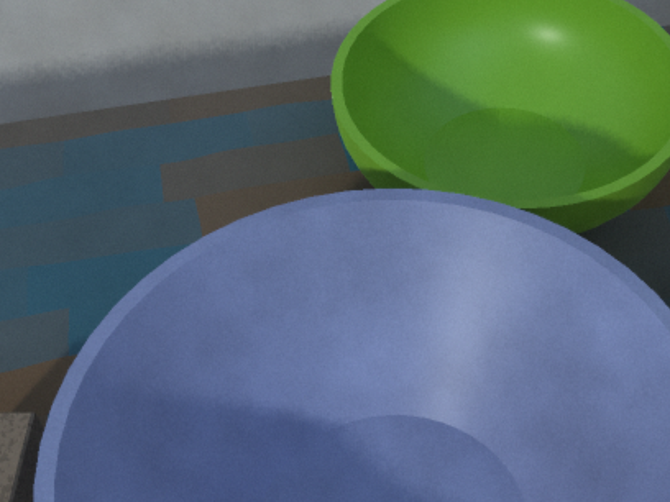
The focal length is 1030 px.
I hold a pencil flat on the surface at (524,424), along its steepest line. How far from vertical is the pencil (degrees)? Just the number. 39
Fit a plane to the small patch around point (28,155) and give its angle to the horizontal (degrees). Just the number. 0
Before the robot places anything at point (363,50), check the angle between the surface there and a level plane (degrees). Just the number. 82
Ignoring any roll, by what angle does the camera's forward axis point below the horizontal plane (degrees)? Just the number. 48
